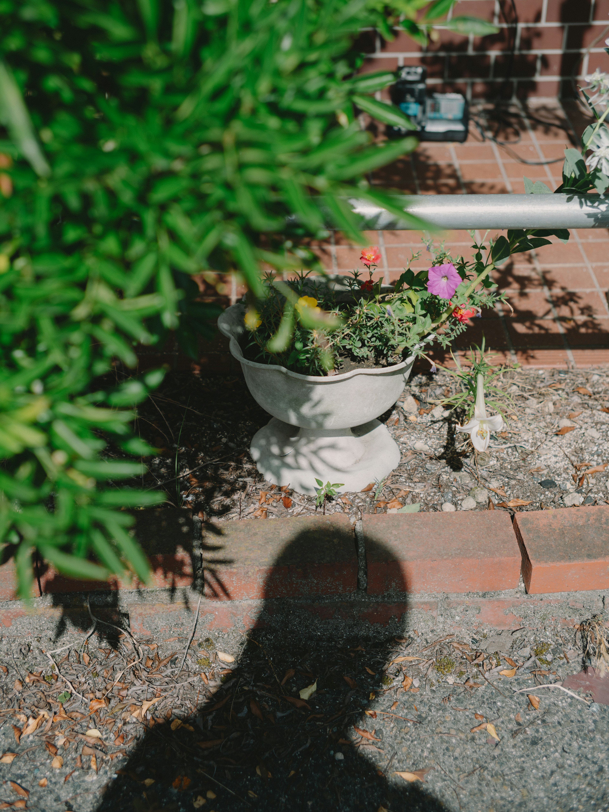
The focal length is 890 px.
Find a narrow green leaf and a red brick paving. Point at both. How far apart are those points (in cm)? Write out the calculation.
Narrow green leaf: pixel (373, 158), depth ≈ 74.5 cm
Red brick paving: pixel (440, 553), depth ≈ 120.8 cm
Gap across the image ≈ 42.5 cm
Depth gap = 120.8 − 74.5 = 46.3 cm
Straight-line distance = √(gap across the image² + depth gap²) = √(42.5² + 46.3²) = 62.8 cm
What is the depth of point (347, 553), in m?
1.207
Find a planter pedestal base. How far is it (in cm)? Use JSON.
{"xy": [325, 455], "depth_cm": 136.0}
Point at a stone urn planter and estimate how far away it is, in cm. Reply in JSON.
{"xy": [320, 419], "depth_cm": 123.7}
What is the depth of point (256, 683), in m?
1.232
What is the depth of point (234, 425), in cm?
145.8
